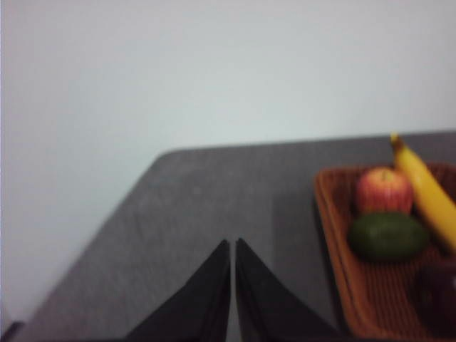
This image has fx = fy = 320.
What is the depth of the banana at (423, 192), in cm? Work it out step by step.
Actual size ≈ 4.2 cm
Edges: (413, 200), (438, 182)
Size in pixels = √((438 - 413)² + (200 - 182)²) = 31 px
Distance = focal length × actual size / size in pixels = 320 × 4.2 / 31 = 43.4 cm
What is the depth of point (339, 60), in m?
0.722
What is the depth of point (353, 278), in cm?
31.5
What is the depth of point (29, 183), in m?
0.871
